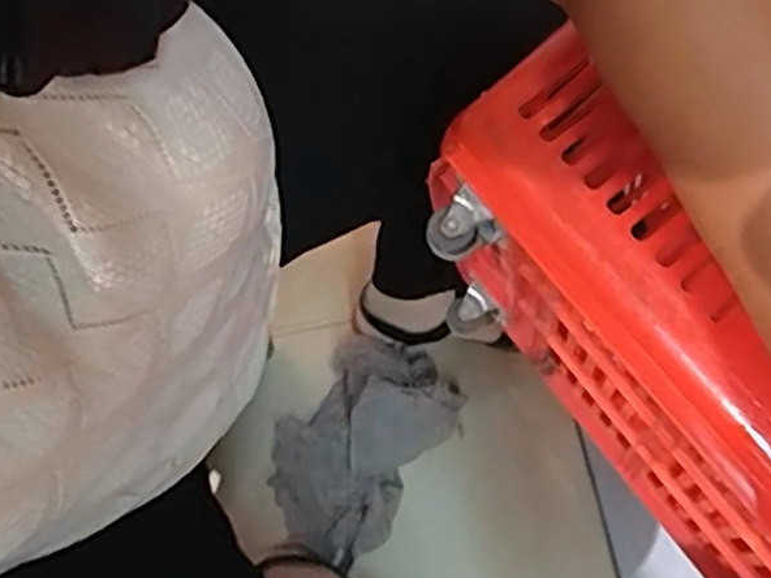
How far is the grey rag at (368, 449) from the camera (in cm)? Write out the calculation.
Opposite edges: (420, 349), (291, 544)
True size ≈ 23.3 cm
Size in pixels = √((420 - 291)² + (544 - 349)²) = 234 px
Focal length ≈ 810 px
Distance from the camera = focal length · true size / size in pixels = 810 · 23.3 / 234 = 80.7 cm
